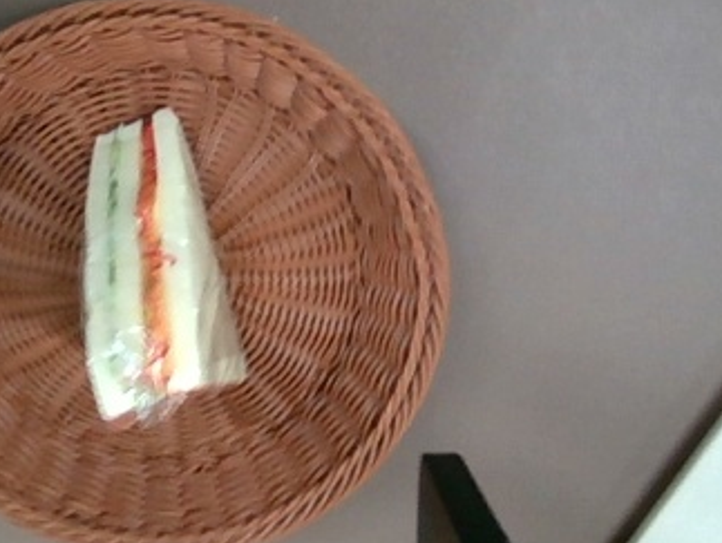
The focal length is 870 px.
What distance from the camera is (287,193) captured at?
45.2 cm

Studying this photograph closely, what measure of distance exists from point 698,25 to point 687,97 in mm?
38

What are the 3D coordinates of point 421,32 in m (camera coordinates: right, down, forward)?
(0.031, -0.126, 0.452)

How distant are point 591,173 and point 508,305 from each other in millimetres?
86

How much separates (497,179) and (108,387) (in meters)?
0.237

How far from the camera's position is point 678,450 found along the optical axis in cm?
54.2

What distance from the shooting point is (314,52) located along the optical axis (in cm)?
39.5

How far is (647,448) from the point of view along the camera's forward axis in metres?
0.539

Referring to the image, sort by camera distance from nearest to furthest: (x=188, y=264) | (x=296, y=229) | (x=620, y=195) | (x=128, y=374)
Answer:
1. (x=128, y=374)
2. (x=188, y=264)
3. (x=296, y=229)
4. (x=620, y=195)

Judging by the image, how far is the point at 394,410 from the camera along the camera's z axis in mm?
451

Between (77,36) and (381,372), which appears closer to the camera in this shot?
(77,36)

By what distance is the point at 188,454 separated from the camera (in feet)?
1.626

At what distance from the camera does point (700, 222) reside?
50.0 cm

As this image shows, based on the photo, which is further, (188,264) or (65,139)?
(65,139)

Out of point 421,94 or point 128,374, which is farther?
point 421,94

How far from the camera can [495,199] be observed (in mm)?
484

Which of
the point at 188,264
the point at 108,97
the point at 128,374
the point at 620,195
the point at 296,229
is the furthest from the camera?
the point at 620,195

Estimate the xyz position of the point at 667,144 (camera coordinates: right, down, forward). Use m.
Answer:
(0.166, -0.070, 0.484)

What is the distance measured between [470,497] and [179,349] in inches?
9.65

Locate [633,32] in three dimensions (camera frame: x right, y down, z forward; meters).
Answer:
(0.144, -0.128, 0.464)

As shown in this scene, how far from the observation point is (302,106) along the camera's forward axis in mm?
425

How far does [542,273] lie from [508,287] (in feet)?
0.066

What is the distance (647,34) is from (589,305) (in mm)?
152
